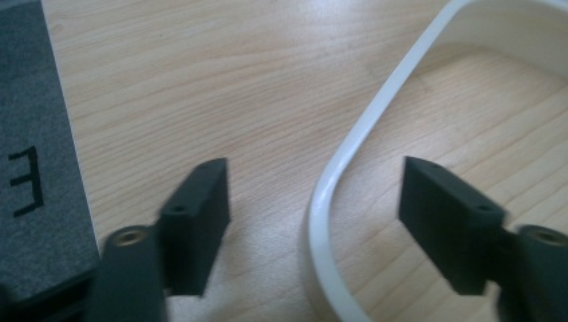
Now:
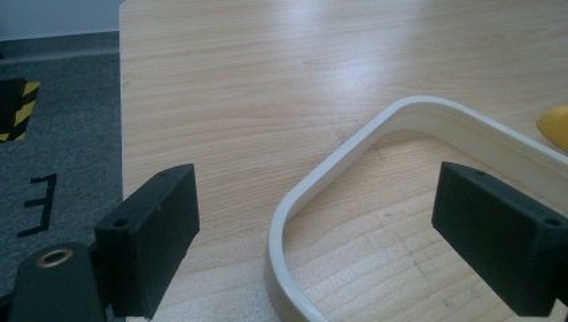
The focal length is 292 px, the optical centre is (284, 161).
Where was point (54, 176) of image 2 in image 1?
[33, 149]
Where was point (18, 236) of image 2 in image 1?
[14, 216]
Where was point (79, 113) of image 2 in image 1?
[39, 74]
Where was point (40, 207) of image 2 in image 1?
[28, 183]
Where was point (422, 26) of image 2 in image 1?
out of view
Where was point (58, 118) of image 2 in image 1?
[16, 84]
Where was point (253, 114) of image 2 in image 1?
[244, 49]
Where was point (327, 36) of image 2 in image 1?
out of view
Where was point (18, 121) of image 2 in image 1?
out of view
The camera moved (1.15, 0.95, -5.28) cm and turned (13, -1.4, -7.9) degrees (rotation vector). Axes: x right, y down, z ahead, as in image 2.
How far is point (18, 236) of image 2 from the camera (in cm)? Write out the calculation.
In image 1: (14, 216)
Lens distortion: small
Without the rotation = (14, 216) rotated by (-13, 1.4, 7.9) degrees = (3, 247)
Parallax in x = 3 − 18 = -15 px
Pixels from centre = 3 − 284 = -281 px
Depth = (focal length × move right − pixels from centre × move ahead) / parallax = (292 × 1.15 − (-281) × (-5.28)) / (-15) = (335.8 − 1483.68) / (-15) = -1147.88 / (-15) = 76.5 cm
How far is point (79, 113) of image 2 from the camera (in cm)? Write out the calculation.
In image 1: (39, 74)
Lens distortion: small
Without the rotation = (39, 74) rotated by (-13, 1.4, 7.9) degrees = (72, 114)
Parallax in x = 72 − 79 = -7 px, too small to triangulate
Depth by eye ≈ 105.2 cm
